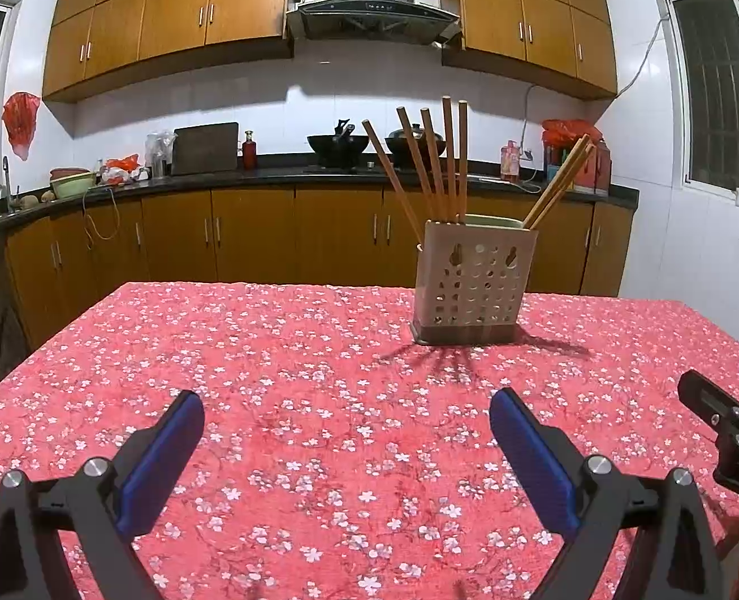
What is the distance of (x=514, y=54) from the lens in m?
1.420

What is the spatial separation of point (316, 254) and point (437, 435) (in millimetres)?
1339

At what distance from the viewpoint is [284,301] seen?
495mm

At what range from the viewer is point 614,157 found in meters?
1.710

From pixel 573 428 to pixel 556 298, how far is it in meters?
0.360

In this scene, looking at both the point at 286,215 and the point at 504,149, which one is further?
the point at 504,149

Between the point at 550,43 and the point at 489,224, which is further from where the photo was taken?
the point at 550,43

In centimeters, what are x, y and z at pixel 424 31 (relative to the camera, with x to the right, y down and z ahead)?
(32.8, -147.2, 147.3)

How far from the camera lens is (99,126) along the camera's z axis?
1.605 meters

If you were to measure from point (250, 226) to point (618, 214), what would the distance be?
78.83 inches

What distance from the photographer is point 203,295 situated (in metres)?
0.497

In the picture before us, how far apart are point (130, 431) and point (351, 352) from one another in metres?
0.243

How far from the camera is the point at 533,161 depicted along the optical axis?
2015 mm

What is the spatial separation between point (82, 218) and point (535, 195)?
2.294 metres

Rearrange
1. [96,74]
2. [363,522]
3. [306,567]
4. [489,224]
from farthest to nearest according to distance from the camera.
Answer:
1. [96,74]
2. [489,224]
3. [363,522]
4. [306,567]

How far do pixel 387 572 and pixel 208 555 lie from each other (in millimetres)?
105

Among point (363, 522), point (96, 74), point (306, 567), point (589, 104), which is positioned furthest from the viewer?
point (589, 104)

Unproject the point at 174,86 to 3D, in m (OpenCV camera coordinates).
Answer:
(-1.196, -1.345, 1.612)

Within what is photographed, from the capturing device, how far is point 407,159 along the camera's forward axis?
1666mm

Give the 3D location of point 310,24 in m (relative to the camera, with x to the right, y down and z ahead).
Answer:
(-0.283, -1.448, 1.382)

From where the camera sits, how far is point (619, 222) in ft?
5.327

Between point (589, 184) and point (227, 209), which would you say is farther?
point (589, 184)

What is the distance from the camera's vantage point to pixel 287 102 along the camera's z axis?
69.01 inches
